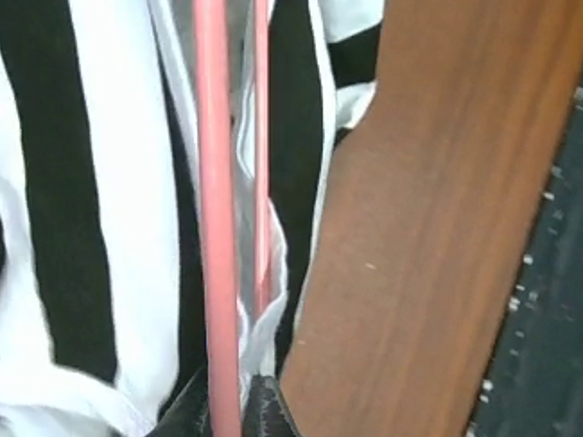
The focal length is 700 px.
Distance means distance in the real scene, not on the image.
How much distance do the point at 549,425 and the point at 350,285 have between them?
119mm

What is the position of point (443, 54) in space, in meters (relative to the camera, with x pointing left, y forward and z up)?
(-0.075, 0.354, 0.081)

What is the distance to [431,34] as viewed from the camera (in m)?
0.354

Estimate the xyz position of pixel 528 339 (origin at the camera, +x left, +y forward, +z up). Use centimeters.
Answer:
(-11.5, 33.8, -5.9)

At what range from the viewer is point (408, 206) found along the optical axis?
339 millimetres

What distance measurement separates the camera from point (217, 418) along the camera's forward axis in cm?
9.8

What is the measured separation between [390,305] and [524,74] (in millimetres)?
138

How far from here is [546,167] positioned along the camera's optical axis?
1.166 feet

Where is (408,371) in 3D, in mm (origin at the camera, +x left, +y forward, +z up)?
(-55, 327, -73)

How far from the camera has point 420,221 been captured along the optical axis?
1.111 feet

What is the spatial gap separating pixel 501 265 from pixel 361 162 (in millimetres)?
86

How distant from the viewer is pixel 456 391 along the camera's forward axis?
0.329 metres

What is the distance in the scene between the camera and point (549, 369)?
1.105 feet

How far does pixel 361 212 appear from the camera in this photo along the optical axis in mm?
334

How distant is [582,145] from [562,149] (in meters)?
0.011

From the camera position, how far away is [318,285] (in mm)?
324
